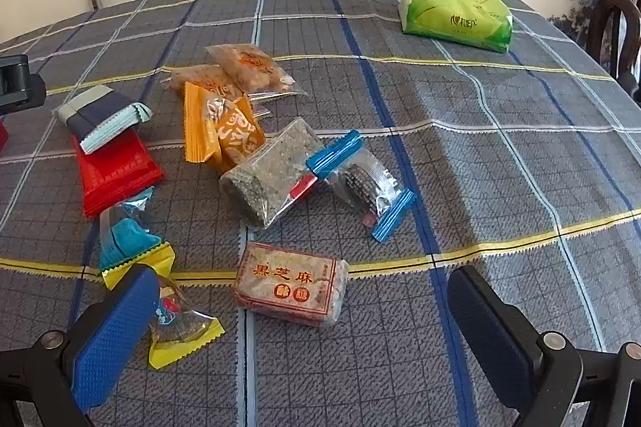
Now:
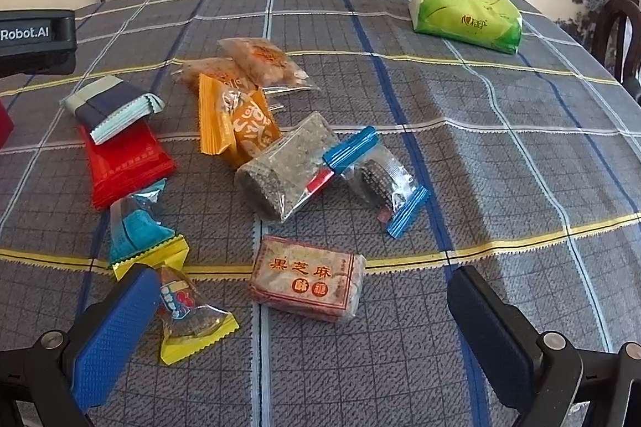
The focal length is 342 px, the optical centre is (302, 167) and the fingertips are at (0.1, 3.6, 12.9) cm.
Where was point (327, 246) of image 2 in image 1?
[311, 251]
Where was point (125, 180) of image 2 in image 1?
[114, 188]
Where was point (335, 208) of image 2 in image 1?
[320, 213]
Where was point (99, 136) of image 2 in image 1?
[88, 146]
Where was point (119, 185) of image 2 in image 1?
[109, 193]
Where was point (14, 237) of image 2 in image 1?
[10, 246]
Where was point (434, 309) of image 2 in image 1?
[420, 313]
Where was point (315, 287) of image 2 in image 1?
[297, 293]
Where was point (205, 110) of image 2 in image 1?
[190, 118]
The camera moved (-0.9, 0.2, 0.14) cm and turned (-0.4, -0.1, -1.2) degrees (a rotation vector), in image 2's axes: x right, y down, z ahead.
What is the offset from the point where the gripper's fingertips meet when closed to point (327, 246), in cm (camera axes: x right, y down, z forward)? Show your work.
In image 1: (311, 251)
Lens distortion: small
Corrected for the turn = (311, 251) rotated by (0.4, 0.1, 1.2) degrees = (310, 249)
Parallax in x = 310 − 327 = -17 px
Pixels from centre = 310 − 302 = 8 px
Depth = (focal length × move right − pixels from centre × move ahead) ÷ parallax = (342 × (-0.9) − 8 × 0.14) ÷ (-17) = (-307.8 − 1.12) ÷ (-17) = -308.92 ÷ (-17) = 18.2 cm
Right of the camera = (x − centre x) × depth ÷ focal length = (327 − 302) × 18.2 ÷ 342 = 1.3 cm
Down from the camera = (y − centre y) × depth ÷ focal length = (246 − 167) × 18.2 ÷ 342 = 4.2 cm
Offset = (right, down, depth) − fingertips = (1.3, 4.2, 18.2) − (0.1, 3.6, 12.9) = (1.2, 0.6, 5.3) cm
Is that point where the fingertips would close? no
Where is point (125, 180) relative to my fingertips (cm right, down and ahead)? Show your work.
In image 1: (114, 188)
Lens distortion: too large to triangulate
Estimated depth ≈ 20.6 cm
Right of the camera ≈ -11.8 cm
Down from the camera ≈ 0.8 cm
Offset = (right, down, depth) − fingertips = (-11.8, 0.8, 20.6) − (0.1, 3.6, 12.9) = (-11.9, -2.8, 7.7) cm
Is that point where the fingertips would close? no
